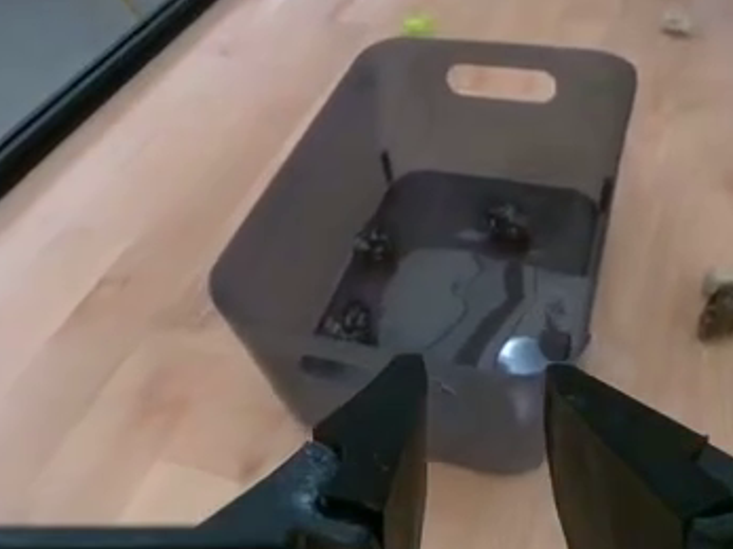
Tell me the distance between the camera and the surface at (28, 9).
300.5 cm.
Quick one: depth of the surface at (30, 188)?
45.9 cm.
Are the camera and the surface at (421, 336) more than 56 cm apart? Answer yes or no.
No.
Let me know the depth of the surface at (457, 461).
27.4 cm.
